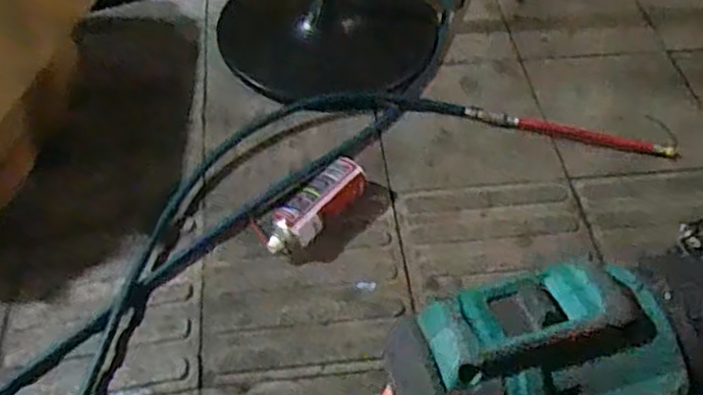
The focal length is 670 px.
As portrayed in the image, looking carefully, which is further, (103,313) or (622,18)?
(622,18)

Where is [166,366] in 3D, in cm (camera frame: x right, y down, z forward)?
(-24.5, 22.3, 88.5)

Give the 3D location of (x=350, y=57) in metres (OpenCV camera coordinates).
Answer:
(-0.003, -0.258, 1.231)

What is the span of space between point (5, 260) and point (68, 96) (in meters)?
0.29

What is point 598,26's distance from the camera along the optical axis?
4.428ft

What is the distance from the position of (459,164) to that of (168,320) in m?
0.52

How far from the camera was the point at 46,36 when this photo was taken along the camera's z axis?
42.26 inches

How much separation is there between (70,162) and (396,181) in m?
0.57

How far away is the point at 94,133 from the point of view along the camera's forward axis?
120.4 centimetres

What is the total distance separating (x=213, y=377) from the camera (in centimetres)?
87.2

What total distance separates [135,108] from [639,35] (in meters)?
1.00

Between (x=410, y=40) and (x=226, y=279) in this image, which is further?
(x=410, y=40)

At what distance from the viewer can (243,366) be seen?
88.7 cm

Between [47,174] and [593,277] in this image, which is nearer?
[593,277]

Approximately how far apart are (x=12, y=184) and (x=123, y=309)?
0.31 m

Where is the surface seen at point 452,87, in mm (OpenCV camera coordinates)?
(183, -199, 1213)

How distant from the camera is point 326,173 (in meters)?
1.03

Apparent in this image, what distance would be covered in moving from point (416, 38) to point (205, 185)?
0.51m

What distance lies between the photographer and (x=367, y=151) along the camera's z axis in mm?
1108

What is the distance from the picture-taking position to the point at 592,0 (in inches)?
53.98

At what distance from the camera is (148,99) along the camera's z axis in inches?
51.02

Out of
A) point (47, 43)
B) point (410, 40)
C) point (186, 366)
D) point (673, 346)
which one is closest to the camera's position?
point (673, 346)

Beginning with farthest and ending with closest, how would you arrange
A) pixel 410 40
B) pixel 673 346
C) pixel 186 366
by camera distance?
1. pixel 410 40
2. pixel 186 366
3. pixel 673 346
